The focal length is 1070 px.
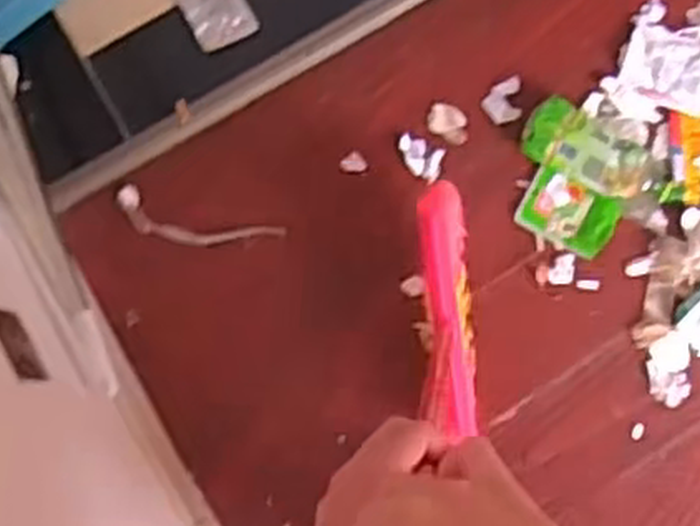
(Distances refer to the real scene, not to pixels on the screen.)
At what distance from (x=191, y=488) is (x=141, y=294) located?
0.831ft

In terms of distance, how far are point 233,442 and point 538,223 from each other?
1.601 ft

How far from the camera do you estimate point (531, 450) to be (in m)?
1.365

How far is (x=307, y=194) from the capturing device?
1.416 m

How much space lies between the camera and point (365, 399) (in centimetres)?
140.8

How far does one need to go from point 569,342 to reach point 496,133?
0.292 metres

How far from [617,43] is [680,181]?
0.209 metres

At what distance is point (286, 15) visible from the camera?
4.788ft

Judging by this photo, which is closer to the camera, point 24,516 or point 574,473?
point 24,516

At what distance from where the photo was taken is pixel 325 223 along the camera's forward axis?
1.417m

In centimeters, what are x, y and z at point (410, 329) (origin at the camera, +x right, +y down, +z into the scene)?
(8.1, 8.6, 140.6)

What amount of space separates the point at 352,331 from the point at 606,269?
343 millimetres

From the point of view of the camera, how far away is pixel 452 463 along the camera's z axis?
502 mm

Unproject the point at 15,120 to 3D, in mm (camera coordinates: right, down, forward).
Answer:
(-422, -183, 1399)

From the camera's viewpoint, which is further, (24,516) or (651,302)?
(651,302)

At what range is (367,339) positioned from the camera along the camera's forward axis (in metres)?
1.415

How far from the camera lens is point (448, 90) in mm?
1414

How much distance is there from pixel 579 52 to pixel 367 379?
52.3 cm

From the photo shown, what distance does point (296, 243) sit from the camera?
55.92 inches

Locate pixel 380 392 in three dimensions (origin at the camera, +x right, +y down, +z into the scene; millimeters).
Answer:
(42, 167, 1406)
